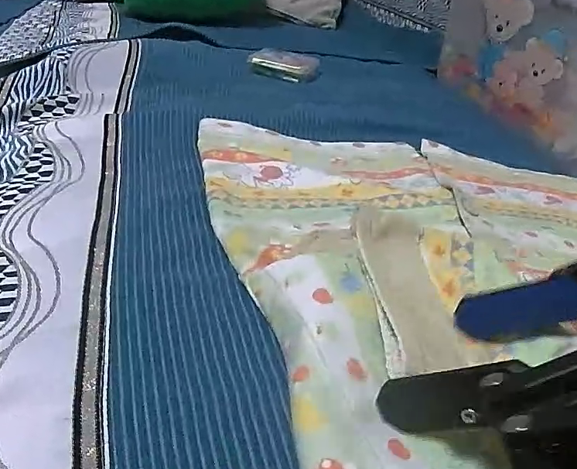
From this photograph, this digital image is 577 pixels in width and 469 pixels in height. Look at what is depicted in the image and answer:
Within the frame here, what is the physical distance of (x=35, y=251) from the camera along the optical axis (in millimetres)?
257

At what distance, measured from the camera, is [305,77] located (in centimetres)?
57.5

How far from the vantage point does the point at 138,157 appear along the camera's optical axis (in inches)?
14.02

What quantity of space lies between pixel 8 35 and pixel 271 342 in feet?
2.245

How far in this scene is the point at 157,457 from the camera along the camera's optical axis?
0.167m

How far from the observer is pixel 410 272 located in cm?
25.5

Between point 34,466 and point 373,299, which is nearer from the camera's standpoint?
point 34,466

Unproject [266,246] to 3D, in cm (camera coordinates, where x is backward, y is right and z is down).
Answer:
(-27.4, -1.0, 0.6)

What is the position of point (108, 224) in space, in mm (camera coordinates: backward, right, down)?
(-284, -91, -7)

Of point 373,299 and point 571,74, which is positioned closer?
point 373,299

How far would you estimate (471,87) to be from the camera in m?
0.673

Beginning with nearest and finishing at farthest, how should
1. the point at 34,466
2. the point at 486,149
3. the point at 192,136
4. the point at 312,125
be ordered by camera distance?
the point at 34,466
the point at 192,136
the point at 312,125
the point at 486,149

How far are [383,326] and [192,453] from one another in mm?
85

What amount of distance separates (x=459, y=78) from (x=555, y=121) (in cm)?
19.8

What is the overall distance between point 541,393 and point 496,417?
15mm

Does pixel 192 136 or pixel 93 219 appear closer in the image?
pixel 93 219

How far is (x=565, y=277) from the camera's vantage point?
19.3 centimetres

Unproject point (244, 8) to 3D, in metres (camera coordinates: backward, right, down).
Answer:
(-0.883, -0.074, -0.370)

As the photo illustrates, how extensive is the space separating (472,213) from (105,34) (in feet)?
1.814

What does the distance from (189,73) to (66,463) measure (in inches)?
16.68

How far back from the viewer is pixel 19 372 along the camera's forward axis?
189 millimetres

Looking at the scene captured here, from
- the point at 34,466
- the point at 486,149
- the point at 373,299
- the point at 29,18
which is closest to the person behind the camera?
the point at 34,466

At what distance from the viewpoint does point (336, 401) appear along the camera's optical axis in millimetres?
186
